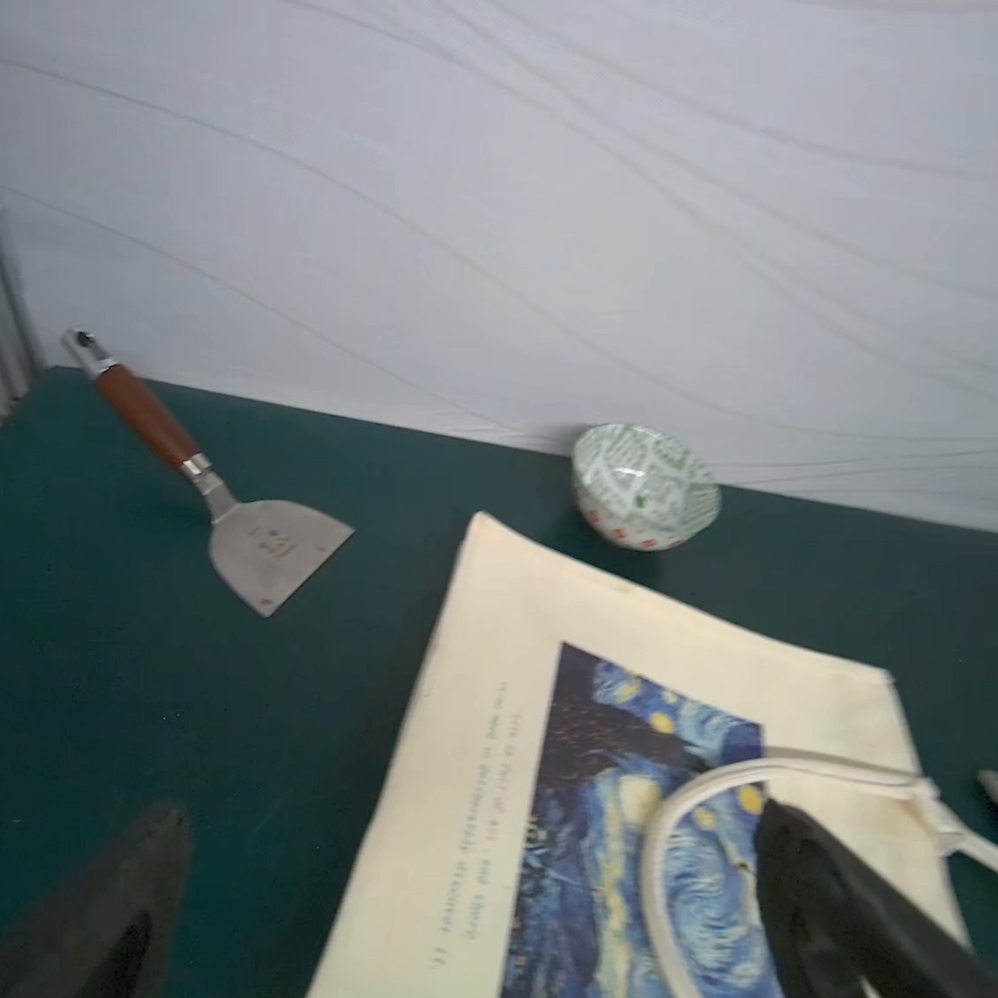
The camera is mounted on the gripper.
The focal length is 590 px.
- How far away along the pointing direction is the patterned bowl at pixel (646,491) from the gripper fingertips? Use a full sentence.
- Along where the gripper points, the separation between its tips and the patterned bowl is 38.8 cm.
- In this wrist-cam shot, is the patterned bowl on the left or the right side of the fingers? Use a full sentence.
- With the gripper as reference, the patterned bowl sits to the right.
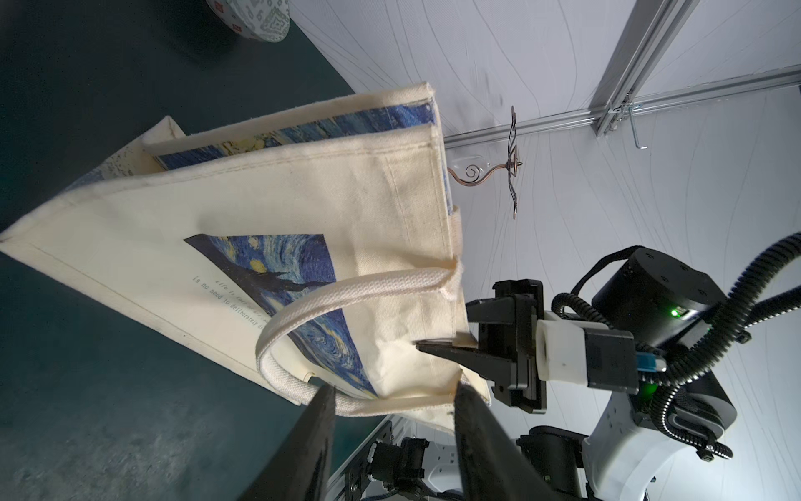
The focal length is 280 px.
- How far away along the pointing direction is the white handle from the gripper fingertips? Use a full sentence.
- Along where the gripper points, the separation between its tips and the white handle is 6.5 cm.
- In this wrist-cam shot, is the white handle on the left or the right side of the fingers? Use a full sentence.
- With the gripper as reference, the white handle sits to the right.
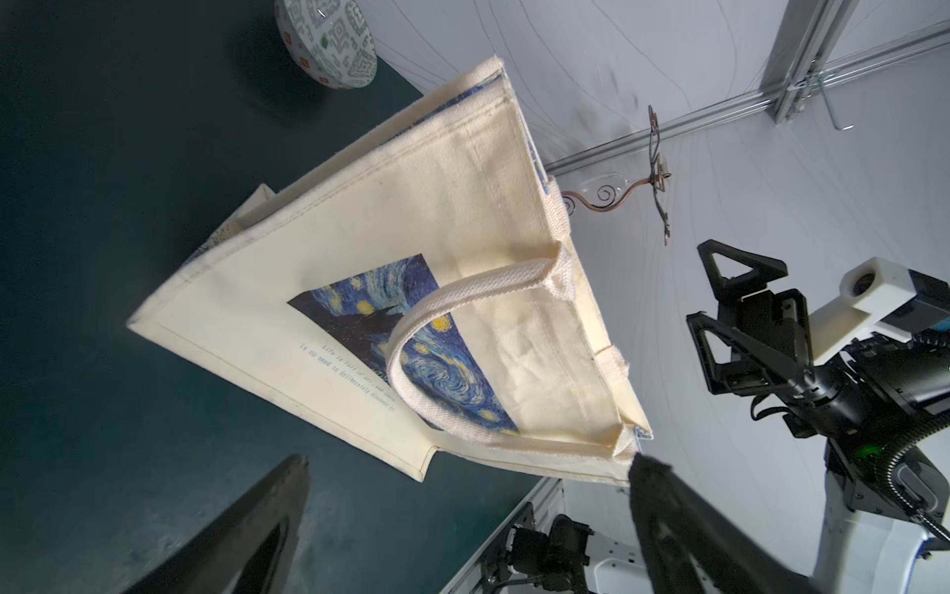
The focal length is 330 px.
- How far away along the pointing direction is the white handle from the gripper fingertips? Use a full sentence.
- Along where the gripper points, the separation between its tips and the white handle is 9.8 cm.
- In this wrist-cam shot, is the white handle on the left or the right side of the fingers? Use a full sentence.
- With the gripper as reference, the white handle sits to the right.
